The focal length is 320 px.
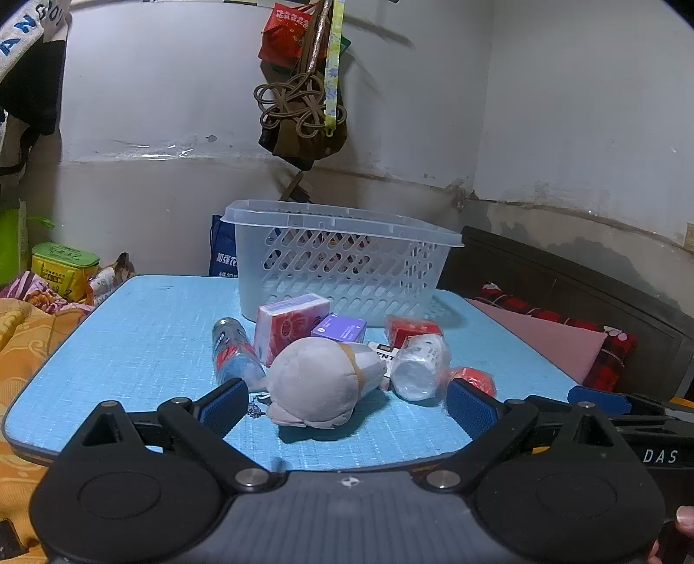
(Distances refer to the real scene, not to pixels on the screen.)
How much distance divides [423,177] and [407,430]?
1332 millimetres

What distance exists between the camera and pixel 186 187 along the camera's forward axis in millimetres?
1005

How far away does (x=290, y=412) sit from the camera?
207mm

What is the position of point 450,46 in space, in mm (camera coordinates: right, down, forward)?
(510, -1249, 1114)

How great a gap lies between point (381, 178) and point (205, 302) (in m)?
1.074

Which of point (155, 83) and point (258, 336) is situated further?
point (155, 83)

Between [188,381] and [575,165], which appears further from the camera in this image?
[575,165]

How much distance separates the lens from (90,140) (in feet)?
2.566

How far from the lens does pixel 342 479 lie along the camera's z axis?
6.0 cm

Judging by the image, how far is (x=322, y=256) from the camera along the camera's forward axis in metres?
0.343

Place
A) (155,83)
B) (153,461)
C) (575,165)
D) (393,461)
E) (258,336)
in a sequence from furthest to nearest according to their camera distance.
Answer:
(575,165) → (155,83) → (258,336) → (393,461) → (153,461)

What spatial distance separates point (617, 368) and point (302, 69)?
1315 millimetres

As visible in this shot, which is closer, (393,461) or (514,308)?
(393,461)

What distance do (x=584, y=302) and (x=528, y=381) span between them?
2.658ft

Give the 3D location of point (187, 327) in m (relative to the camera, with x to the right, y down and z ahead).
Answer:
(-0.176, 0.023, 0.333)

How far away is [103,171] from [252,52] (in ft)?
2.293

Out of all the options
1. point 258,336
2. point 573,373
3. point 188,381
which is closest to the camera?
point 188,381

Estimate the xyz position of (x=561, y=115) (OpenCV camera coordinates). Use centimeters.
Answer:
(87.9, -77.8, 91.7)

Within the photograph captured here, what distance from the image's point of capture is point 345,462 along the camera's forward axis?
196mm

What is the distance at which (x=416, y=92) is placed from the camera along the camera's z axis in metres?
1.169

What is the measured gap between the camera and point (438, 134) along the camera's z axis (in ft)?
4.205

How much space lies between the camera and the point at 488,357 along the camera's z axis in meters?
0.363

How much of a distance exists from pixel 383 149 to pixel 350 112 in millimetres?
208
